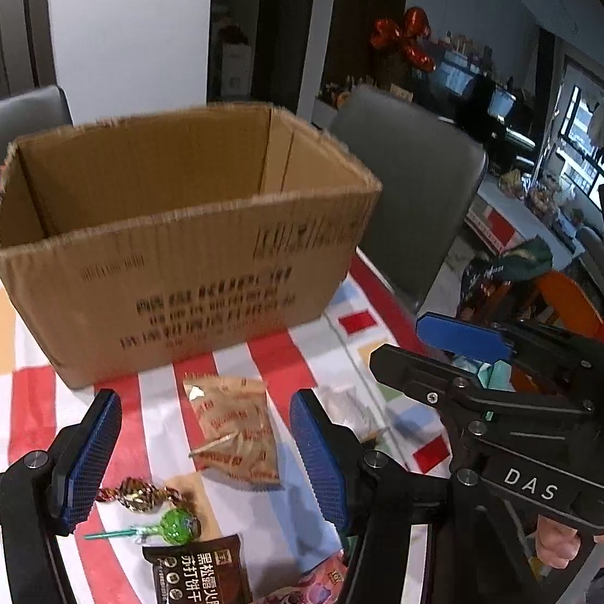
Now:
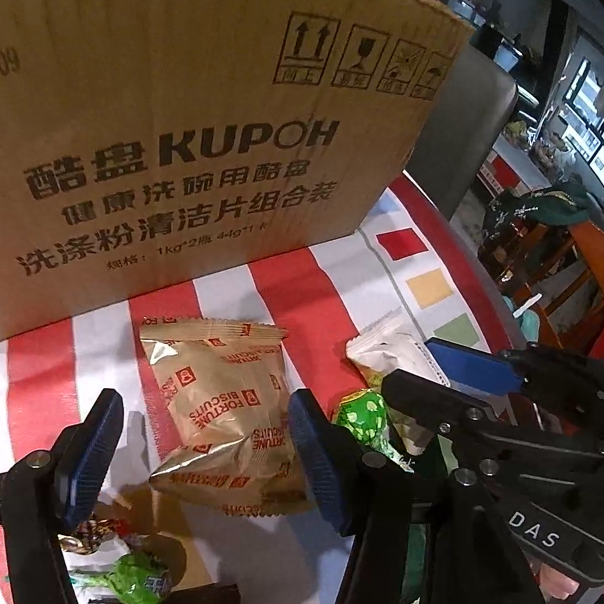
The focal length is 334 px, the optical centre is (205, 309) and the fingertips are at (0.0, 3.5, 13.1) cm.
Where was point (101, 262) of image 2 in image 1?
[163, 343]
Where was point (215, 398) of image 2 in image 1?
[223, 415]
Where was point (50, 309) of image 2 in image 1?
[126, 368]
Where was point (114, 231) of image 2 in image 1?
[173, 328]
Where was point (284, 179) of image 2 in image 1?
[264, 298]
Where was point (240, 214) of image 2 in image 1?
[240, 317]
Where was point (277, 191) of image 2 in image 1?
[260, 304]
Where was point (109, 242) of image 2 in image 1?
[169, 333]
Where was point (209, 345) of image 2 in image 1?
[221, 390]
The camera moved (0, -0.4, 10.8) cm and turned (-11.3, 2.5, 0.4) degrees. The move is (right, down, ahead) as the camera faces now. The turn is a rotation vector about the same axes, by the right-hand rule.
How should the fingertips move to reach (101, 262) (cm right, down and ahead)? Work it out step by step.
In image 1: (163, 343)
Lens distortion: too large to triangulate
Depth by eye ≈ 12.6 cm
Right of the camera ≈ -4.1 cm
Down from the camera ≈ -1.9 cm
Offset = (right, down, depth) − fingertips = (-4.1, -1.9, 12.6) − (0.0, 3.5, 13.1) = (-4.1, -5.4, -0.5) cm
If I closed now, would that point be between the fingertips? no
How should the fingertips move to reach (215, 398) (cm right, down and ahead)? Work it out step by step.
In image 1: (223, 415)
Lens distortion: small
Corrected for the turn = (223, 415) rotated by (11.3, -2.5, -0.4) degrees = (208, 346)
Parallax in y = 346 − 398 = -52 px
Pixels from centre = 346 − 309 = 37 px
Depth = (focal length × move down − pixels from centre × move ahead) ÷ parallax = (334 × (-0.4) − 37 × 10.8) ÷ (-52) = (-133.6 − 399.6) ÷ (-52) = -533.2 ÷ (-52) = 10.3 cm
Right of the camera = (x − centre x) × depth ÷ focal length = (215 − 205) × 10.3 ÷ 334 = 0.3 cm
Down from the camera = (y − centre y) × depth ÷ focal length = (398 − 309) × 10.3 ÷ 334 = 2.7 cm
Offset = (right, down, depth) − fingertips = (0.3, 2.7, 10.3) − (0.0, 3.5, 13.1) = (0.3, -0.8, -2.8) cm
If I closed now, would that point be between the fingertips? maybe
